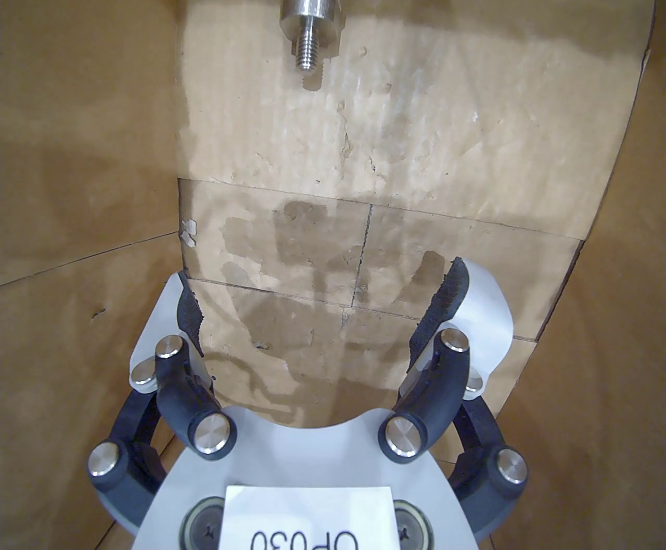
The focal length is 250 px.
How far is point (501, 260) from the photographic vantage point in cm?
41.9

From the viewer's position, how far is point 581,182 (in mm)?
352

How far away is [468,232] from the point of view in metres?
0.411

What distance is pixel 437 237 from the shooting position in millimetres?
423

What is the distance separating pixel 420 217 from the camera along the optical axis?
41.7cm

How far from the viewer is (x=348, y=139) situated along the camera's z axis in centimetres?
39.1

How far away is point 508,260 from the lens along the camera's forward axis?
16.44 inches

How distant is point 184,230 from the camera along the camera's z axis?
492 millimetres
